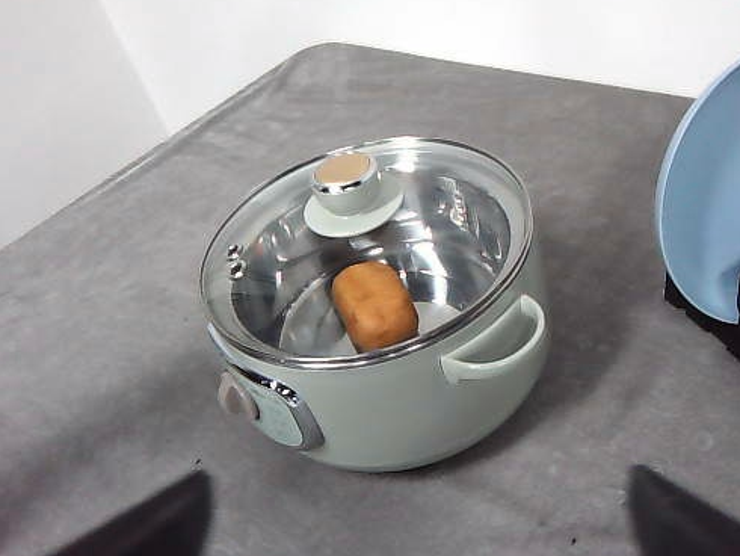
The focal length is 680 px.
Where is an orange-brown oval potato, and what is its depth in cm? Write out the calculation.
Pixel: (372, 301)
Opposite edges: (341, 320), (406, 289)
Size in pixels = sqrt((406 - 341)**2 + (320 - 289)**2) = 72 px
Real size ~ 5.3 cm
Distance from the camera = focal length * real size / size in pixels = 680 * 5.3 / 72 = 50.1 cm
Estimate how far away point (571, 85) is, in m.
0.834
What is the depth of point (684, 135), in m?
0.446
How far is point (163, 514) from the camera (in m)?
0.105
